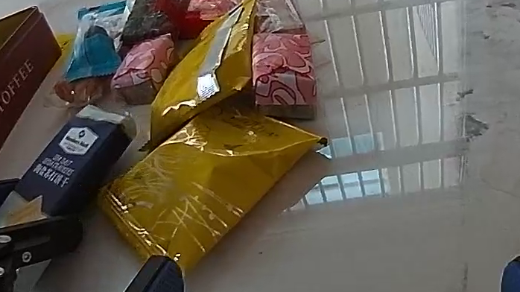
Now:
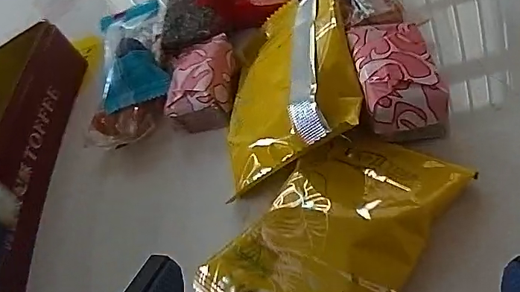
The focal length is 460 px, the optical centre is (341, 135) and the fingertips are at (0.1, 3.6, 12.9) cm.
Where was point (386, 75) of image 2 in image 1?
[270, 61]
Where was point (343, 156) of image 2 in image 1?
[229, 119]
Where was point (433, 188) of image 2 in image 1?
[286, 143]
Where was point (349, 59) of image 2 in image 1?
[248, 51]
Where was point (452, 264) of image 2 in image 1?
[293, 203]
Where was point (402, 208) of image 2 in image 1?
[256, 151]
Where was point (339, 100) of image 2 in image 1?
[235, 78]
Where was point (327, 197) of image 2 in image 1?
[206, 139]
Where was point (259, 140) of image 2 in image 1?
[172, 105]
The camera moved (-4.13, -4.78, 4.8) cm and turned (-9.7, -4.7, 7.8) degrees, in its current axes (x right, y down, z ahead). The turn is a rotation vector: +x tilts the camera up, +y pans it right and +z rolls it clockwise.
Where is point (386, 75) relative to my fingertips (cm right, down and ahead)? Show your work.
In image 1: (270, 61)
Lens distortion: small
With the camera's turn undone = (270, 61) rotated by (9.7, 4.7, -7.8) degrees = (291, -12)
Parallax in x = 291 - 386 = -95 px
Pixels from centre = 291 - 341 = -50 px
Depth = (focal length × move right - pixels from centre × move ahead) / parallax = (460 × (-4.13) - (-50) × 4.8) / (-95) = (-1899.8 - (-240)) / (-95) = -1659.8 / (-95) = 17.5 cm
Right of the camera = (x - centre x) × depth / focal length = (386 - 341) × 17.5 / 460 = 1.7 cm
Down from the camera = (y - centre y) × depth / focal length = (75 - 135) × 17.5 / 460 = -2.3 cm
From the fingertips = (right, down, depth) - fingertips = (1.7, -2.3, 17.5) - (0.1, 3.6, 12.9) = (1.6, -5.9, 4.6) cm
Between the fingers? no
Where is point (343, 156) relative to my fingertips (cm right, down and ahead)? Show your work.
In image 1: (229, 119)
Lens distortion: small
With the camera's turn undone = (229, 119) rotated by (9.7, 4.7, -7.8) degrees = (260, 54)
Parallax in y = 54 - 156 = -102 px
Pixels from centre = 54 - 135 = -81 px
Depth = (focal length × move down - pixels from centre × move ahead) / parallax = (460 × (-4.78) - (-81) × 4.8) / (-102) = (-2198.8 - (-388.8)) / (-102) = -1810 / (-102) = 17.7 cm
Right of the camera = (x - centre x) × depth / focal length = (343 - 341) × 17.7 / 460 = 0.1 cm
Down from the camera = (y - centre y) × depth / focal length = (156 - 135) × 17.7 / 460 = 0.8 cm
From the fingertips = (right, down, depth) - fingertips = (0.1, 0.8, 17.7) - (0.1, 3.6, 12.9) = (0.0, -2.8, 4.8) cm
Between the fingers? no
